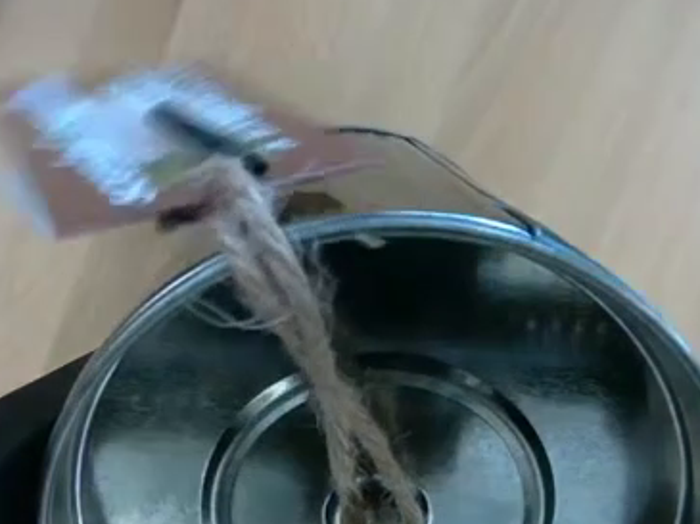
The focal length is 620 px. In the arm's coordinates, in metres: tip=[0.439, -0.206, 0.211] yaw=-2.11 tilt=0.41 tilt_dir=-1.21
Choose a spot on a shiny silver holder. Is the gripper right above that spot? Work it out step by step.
Shiny silver holder: at (390, 415)
Where the gripper would land: (356, 366)
Error right in the picture ≈ -0.007 m (as if seen from straight overhead; perspective puts the point's pixel right of the landing spot)
Error up in the picture ≈ -0.001 m
Picture right, in the arm's axes = (cos(yaw), sin(yaw)) = (cos(-2.11), sin(-2.11)) = (-0.513, -0.858)
Picture up, in the arm's axes = (-sin(yaw), cos(yaw)) = (0.858, -0.513)
Move = error right × picture right + error up × picture up = -0.007 × (-0.513, -0.858) + (-0.001) × (0.858, -0.513) = (0.003, 0.007) m
Target = tip + move = (0.439, -0.206) + (0.003, 0.007) = (0.442, -0.199) m
Length of the move = √(0.003² + 0.007²) = 0.008 m
Lined up (within 0.02 m)? 0.008 < 0.02, so yes
